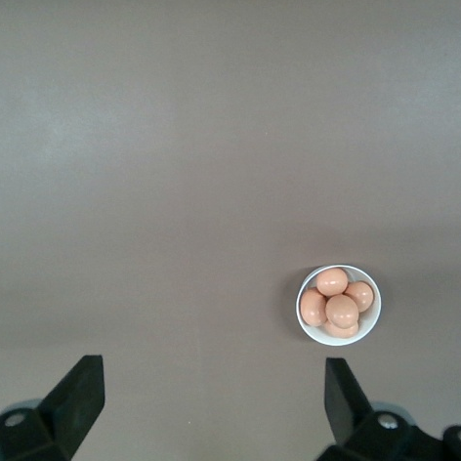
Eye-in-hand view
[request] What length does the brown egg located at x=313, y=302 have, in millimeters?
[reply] ~51 mm
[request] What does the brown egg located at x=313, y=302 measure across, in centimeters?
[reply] ~3.3 cm
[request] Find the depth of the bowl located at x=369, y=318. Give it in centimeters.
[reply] ~53.0 cm
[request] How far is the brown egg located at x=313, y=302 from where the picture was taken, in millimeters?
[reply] ~522 mm
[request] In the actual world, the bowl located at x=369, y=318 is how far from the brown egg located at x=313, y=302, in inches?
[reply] ~3.4 in
